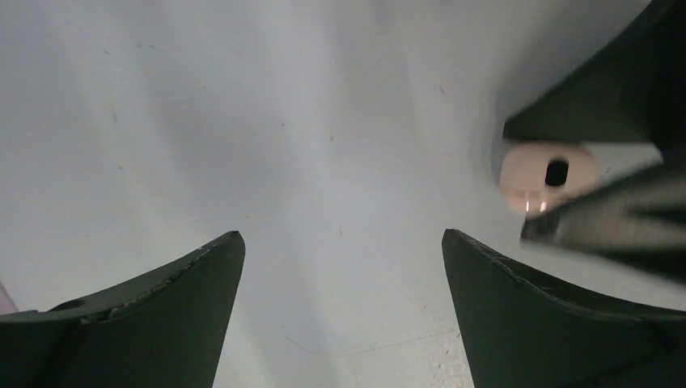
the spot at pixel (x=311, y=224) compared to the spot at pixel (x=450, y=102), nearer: spot at pixel (x=450, y=102)
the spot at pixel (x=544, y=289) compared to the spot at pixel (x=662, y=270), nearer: spot at pixel (x=544, y=289)
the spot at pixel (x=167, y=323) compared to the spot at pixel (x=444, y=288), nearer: spot at pixel (x=167, y=323)
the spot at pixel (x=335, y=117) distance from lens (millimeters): 226
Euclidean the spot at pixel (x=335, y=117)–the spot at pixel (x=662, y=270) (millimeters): 176
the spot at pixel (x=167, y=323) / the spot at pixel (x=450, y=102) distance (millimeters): 193
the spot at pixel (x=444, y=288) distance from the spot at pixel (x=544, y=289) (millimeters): 183
